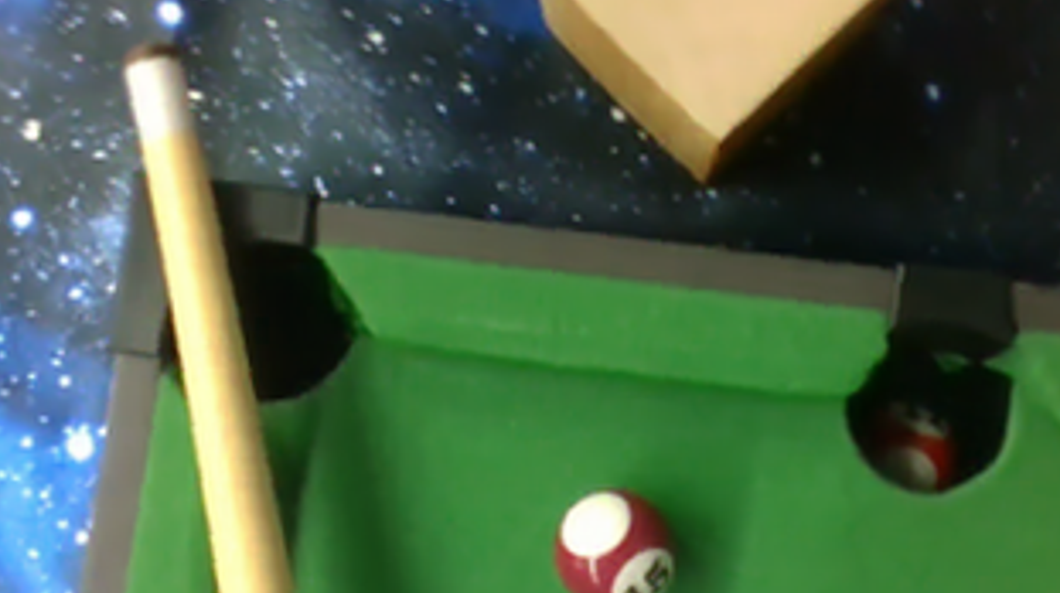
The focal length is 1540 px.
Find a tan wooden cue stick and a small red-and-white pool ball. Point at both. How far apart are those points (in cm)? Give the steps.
Tan wooden cue stick: at (219, 472), depth ≈ 29.9 cm
Small red-and-white pool ball: at (622, 553), depth ≈ 30.1 cm
Offset across the image ≈ 8.0 cm
Depth offset = 30.1 − 29.9 = 0.2 cm
Straight-line distance = √(offset across the image² + depth offset²) = √(8.0² + 0.2²) = 8.0 cm
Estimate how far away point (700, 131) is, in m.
0.33
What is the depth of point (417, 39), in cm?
38.9
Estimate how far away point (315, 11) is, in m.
0.39
